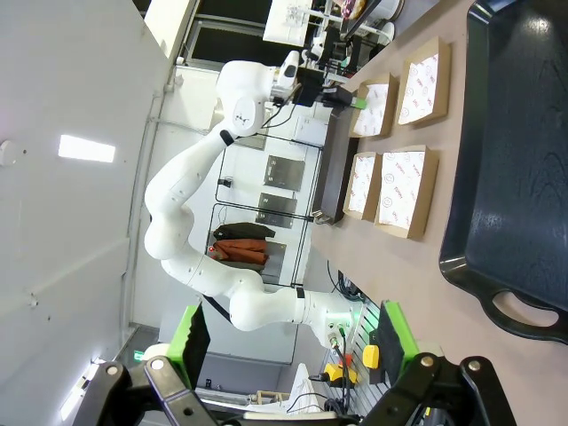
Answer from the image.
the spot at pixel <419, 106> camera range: 19.1 in
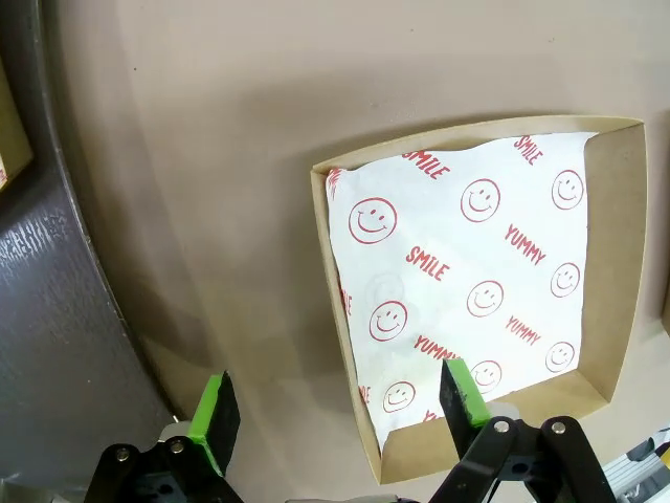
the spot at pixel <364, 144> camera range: 5.2 in
